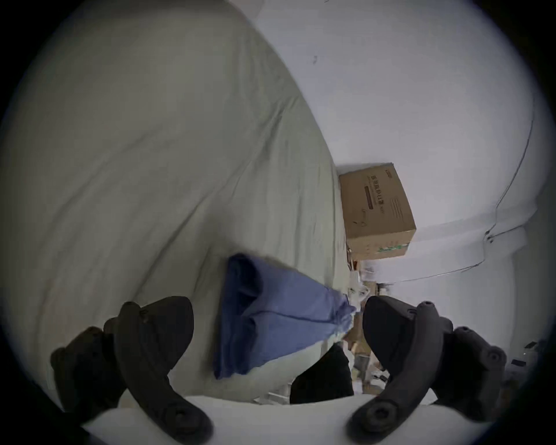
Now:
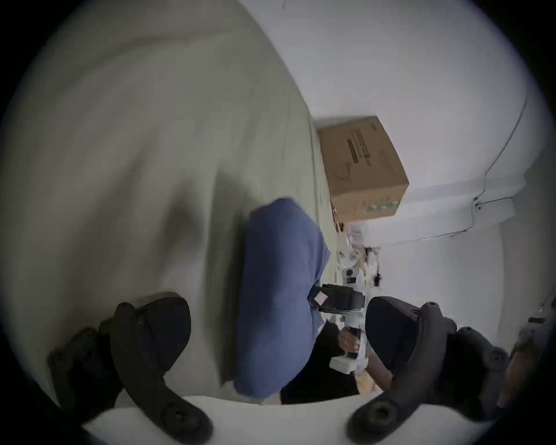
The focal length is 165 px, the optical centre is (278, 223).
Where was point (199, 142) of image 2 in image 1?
[280, 238]
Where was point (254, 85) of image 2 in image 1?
[298, 172]
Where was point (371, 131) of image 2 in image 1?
[386, 179]
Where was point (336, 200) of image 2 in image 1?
[351, 242]
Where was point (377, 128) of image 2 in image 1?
[392, 175]
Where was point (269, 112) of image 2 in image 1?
[306, 192]
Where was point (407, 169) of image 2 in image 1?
[420, 210]
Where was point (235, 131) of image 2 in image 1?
[292, 222]
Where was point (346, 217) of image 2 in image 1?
[359, 256]
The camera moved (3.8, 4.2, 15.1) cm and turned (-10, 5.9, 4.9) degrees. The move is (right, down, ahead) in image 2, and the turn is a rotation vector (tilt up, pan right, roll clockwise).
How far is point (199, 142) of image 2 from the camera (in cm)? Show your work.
Same point in image 1: (280, 238)
Lens distortion: too large to triangulate
Depth by eye ≈ 11.1 cm
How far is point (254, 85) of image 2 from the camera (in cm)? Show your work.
Same point in image 1: (298, 172)
Lens distortion: too large to triangulate
Depth by eye ≈ 21.5 cm
